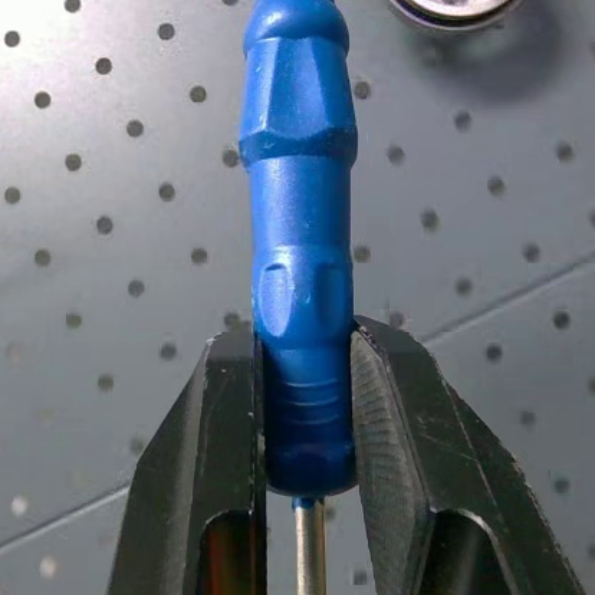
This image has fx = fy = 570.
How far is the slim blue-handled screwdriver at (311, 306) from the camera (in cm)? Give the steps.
Physical span ≈ 1.7 cm
Endpoints: (253, 306), (351, 306)
Span in pixels = 351 − 253 = 98 px
Depth = focal length × physical span ÷ span in pixels = 570 × 1.7 ÷ 98 = 9.9 cm
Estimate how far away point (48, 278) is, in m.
0.205
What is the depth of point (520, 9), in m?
0.192
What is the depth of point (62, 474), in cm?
20.5
